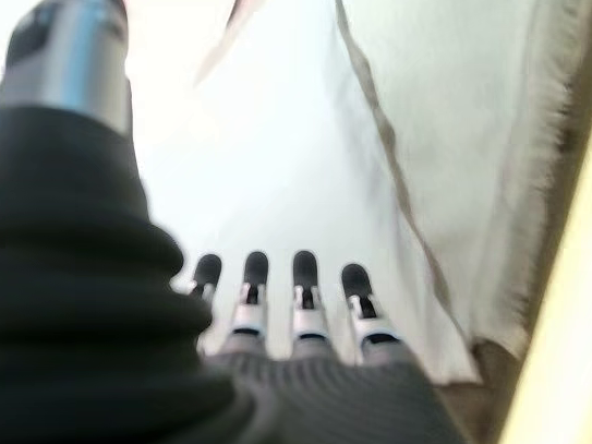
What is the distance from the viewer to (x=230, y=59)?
34.07 inches

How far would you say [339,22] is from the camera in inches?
24.33

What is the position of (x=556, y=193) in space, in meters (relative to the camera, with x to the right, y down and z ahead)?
(0.346, -0.040, 0.508)

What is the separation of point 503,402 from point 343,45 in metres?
0.561

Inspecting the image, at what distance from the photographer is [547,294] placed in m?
0.506

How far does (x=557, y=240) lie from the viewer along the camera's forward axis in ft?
1.676

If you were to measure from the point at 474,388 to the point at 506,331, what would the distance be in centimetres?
8.2

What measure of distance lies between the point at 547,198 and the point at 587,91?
0.176 metres

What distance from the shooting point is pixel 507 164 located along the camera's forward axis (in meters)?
0.500

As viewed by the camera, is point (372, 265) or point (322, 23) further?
point (322, 23)

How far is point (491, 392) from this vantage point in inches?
18.24

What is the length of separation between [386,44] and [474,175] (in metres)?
0.246

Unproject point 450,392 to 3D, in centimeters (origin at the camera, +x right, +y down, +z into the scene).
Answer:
(19.1, 21.3, 46.8)

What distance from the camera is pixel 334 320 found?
450mm

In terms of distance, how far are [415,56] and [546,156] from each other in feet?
0.745

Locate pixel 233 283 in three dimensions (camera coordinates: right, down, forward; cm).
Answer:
(-10.1, 9.7, 54.0)

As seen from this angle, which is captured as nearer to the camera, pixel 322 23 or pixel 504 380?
pixel 504 380

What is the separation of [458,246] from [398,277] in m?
0.106

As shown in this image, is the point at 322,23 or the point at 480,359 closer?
the point at 480,359

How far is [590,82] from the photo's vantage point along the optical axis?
21.19 inches

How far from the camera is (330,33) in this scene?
2.008 feet
